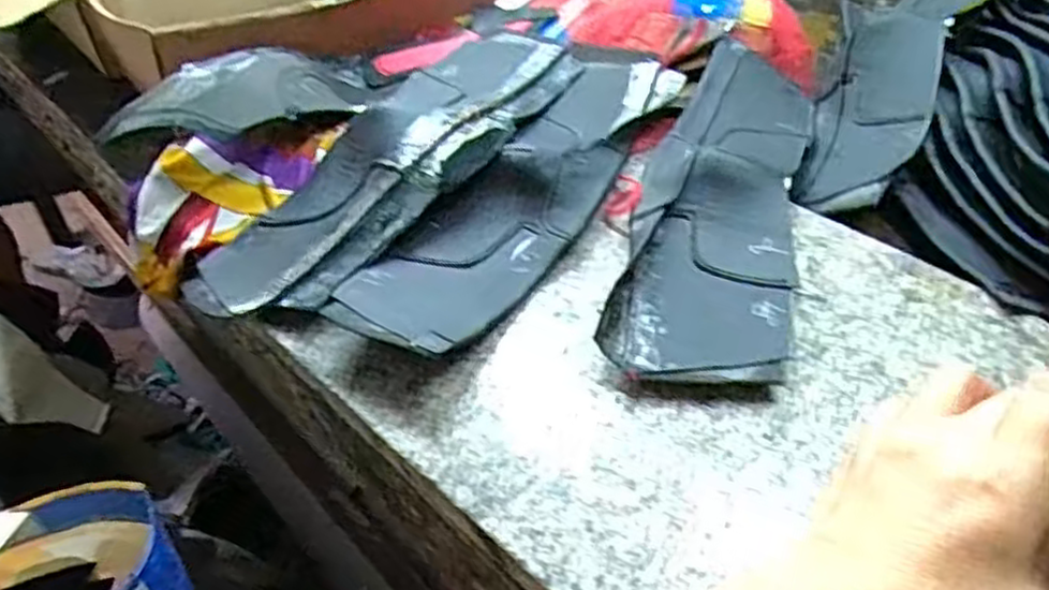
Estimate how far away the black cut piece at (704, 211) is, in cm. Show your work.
Opposite edges: (761, 56), (665, 380)
Physical size ≈ 19.3 cm
Size in pixels = √((761 − 665)² + (380 − 56)²) = 338 px
Focal length ≈ 820 px
Distance = focal length × physical size / size in pixels = 820 × 19.3 / 338 = 46.8 cm
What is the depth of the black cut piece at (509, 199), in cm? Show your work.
Opposite edges: (377, 341), (677, 74)
Physical size ≈ 23.4 cm
Size in pixels = √((677 − 377)² + (341 − 74)²) = 402 px
Distance = focal length × physical size / size in pixels = 820 × 23.4 / 402 = 47.7 cm
